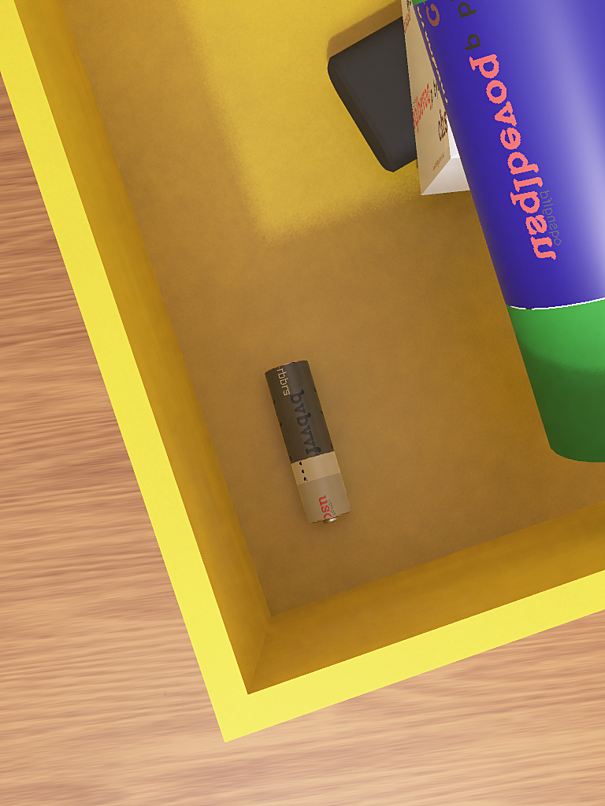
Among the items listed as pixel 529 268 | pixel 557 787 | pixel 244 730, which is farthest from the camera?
pixel 557 787

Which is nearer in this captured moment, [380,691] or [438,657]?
[438,657]

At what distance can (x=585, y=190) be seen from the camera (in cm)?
27.9

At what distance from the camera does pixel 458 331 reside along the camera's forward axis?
409mm

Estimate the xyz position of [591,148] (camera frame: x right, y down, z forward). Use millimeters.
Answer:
(63, -56, 276)

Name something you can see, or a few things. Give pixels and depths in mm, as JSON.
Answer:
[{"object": "battery", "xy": [308, 441], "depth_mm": 392}]

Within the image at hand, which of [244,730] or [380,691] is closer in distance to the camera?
[244,730]

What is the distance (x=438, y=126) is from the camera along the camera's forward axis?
0.341 metres

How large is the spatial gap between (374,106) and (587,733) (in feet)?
0.687

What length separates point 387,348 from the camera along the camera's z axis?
40.9cm

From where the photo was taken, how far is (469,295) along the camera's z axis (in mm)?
410

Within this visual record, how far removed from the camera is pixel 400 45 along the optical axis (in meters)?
0.396

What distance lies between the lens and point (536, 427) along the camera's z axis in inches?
16.00

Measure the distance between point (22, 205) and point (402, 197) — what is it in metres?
0.125

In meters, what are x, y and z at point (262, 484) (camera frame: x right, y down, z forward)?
(-0.013, 0.026, 0.405)

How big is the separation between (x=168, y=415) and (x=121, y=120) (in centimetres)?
17.2

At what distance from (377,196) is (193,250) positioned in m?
0.063

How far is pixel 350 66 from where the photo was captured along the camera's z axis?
1.297ft
